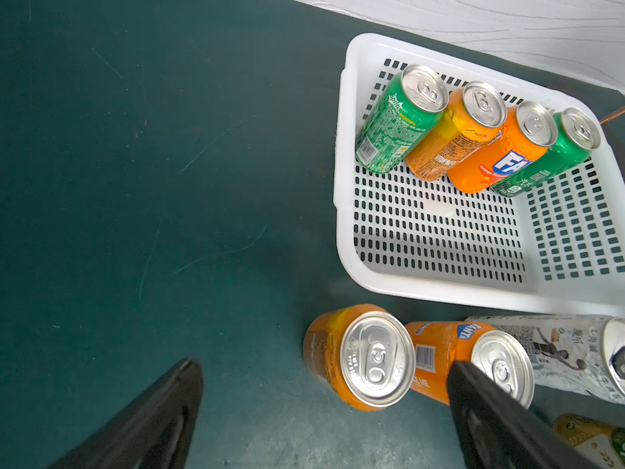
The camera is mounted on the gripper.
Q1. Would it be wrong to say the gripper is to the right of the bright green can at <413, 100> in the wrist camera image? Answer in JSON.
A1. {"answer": "yes"}

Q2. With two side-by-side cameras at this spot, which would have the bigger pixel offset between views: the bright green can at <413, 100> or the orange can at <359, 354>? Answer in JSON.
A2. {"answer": "the orange can"}

